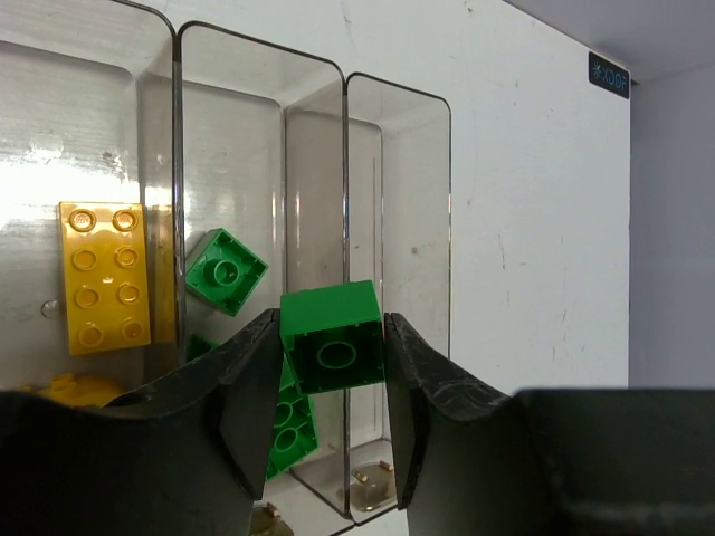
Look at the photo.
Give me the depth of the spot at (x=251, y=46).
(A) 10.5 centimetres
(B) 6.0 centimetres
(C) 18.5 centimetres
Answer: C
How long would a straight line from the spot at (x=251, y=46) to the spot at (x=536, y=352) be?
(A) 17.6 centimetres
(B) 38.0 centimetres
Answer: B
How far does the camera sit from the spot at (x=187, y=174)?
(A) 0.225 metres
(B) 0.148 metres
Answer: A
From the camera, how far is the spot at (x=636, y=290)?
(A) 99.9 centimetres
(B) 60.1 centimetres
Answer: B
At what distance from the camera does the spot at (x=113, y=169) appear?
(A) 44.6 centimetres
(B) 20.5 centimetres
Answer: B
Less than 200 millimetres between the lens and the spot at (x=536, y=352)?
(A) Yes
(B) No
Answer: B
